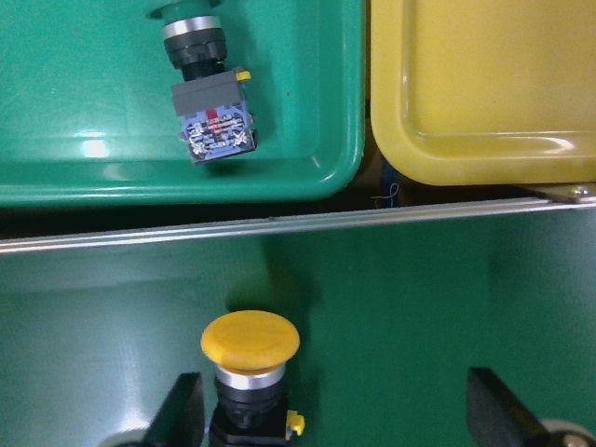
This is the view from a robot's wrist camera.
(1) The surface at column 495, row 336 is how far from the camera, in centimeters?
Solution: 19.2 centimeters
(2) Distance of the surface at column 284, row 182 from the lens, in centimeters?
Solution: 22.2 centimeters
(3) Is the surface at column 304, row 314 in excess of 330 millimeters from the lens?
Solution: No
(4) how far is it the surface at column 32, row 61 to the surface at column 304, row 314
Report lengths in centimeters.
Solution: 19.4 centimeters
